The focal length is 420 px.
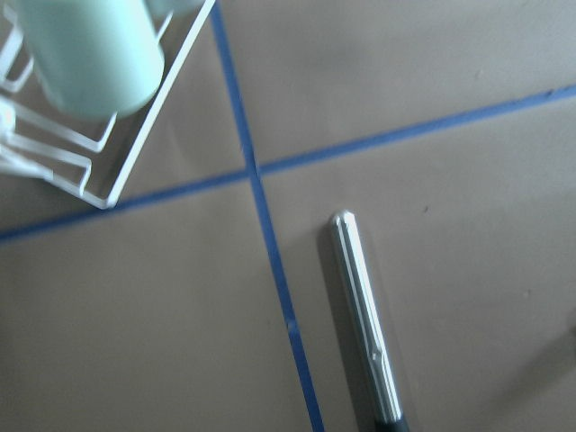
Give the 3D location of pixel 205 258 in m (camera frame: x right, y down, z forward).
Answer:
(-0.070, 0.034, 0.356)

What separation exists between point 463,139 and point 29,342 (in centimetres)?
40.8

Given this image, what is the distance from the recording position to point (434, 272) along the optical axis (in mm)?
360

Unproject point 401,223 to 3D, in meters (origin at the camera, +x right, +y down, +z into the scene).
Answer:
(0.097, 0.005, 0.359)

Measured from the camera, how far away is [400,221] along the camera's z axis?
0.359 meters

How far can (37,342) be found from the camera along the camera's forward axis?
0.355m

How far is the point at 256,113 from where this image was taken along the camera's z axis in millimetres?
355

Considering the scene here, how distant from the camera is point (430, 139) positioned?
35.8 cm

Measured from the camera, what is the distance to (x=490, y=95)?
14.09 inches

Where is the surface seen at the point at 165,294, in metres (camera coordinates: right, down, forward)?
(-0.105, 0.065, 0.356)

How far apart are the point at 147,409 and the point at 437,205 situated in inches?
11.96

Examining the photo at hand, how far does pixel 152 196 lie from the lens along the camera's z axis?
0.355 meters

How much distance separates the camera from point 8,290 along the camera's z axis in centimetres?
35.3

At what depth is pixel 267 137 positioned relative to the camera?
355mm

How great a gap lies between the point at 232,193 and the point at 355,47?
0.161 meters

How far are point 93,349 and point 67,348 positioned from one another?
2.1 centimetres

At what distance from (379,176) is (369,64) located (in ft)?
0.314

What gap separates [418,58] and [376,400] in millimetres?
288
